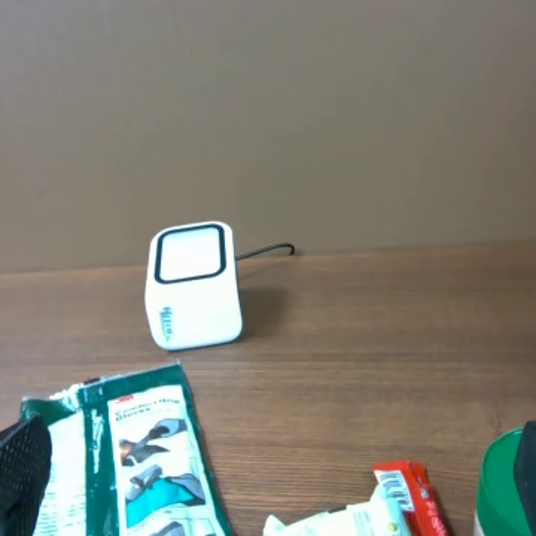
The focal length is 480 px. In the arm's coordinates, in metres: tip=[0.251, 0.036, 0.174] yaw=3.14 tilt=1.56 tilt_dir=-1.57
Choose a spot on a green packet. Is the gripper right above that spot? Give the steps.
Green packet: at (130, 489)
Going straight down, the gripper lands: below the picture
Offset right in the picture ≈ -0.121 m
Offset up in the picture ≈ 0.147 m
Picture right, in the arm's axes = (cos(yaw), sin(yaw)) = (cos(3.14), sin(3.14)) = (-1.000, 0.002)
Picture up, in the arm's axes = (-sin(yaw), cos(yaw)) = (-0.002, -1.000)
Move = offset right × picture right + offset up × picture up = -0.121 × (-1.000, 0.002) + 0.147 × (-0.002, -1.000) = (0.121, -0.147) m
Target = tip + move = (0.251, 0.036) + (0.121, -0.147) = (0.372, -0.111) m
Length of the move = √(0.121² + (-0.147)²) = 0.190 m
Lined up (within 0.02 m)? 0.190 ≥ 0.02, so no
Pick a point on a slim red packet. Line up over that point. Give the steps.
Slim red packet: at (401, 475)
Going straight down, the gripper lands: below the picture
Offset right in the picture ≈ 0.050 m
Offset up in the picture ≈ 0.142 m
Picture right, in the arm's axes = (cos(yaw), sin(yaw)) = (cos(3.14), sin(3.14)) = (-1.000, 0.002)
Picture up, in the arm's axes = (-sin(yaw), cos(yaw)) = (-0.002, -1.000)
Move = offset right × picture right + offset up × picture up = 0.050 × (-1.000, 0.002) + 0.142 × (-0.002, -1.000) = (-0.050, -0.142) m
Target = tip + move = (0.251, 0.036) + (-0.050, -0.142) = (0.201, -0.106) m
Length of the move = √((-0.050)² + (-0.142)²) = 0.151 m
Lined up before the move (within 0.02 m)? 0.151 ≥ 0.02, so no
